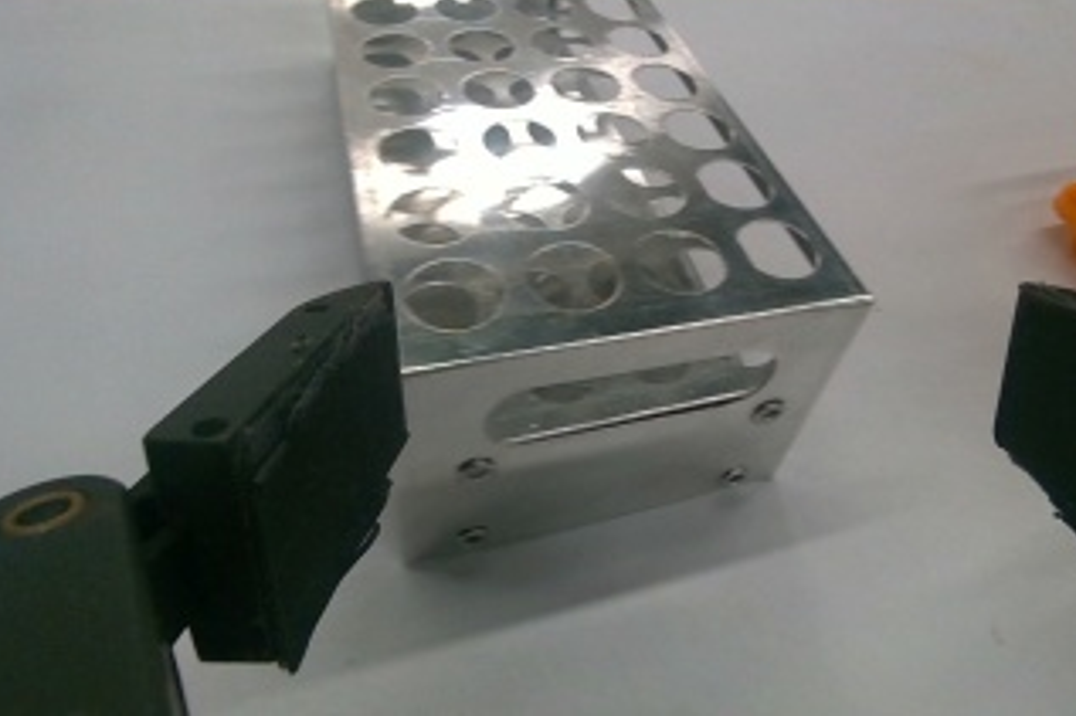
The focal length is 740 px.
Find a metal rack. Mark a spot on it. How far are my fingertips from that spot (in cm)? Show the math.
Where the fingertips would meet: pixel (690, 322), depth: about 11.2 cm
Metal rack: pixel (585, 208), depth: about 16.2 cm
Ahead = object depth - fingertip depth = 16.2 - 11.2 = 5.0 cm
Right of the fingertips: about -1.8 cm
Down from the fingertips: about -2.4 cm
Total distance = sqrt(ahead^2 + right^2 + down^2) = sqrt(5.0^2 + (-1.8)^2 + (-2.4)^2) = 5.8 cm
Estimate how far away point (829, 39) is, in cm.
40.8
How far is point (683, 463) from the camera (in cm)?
18.2
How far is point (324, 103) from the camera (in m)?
0.30
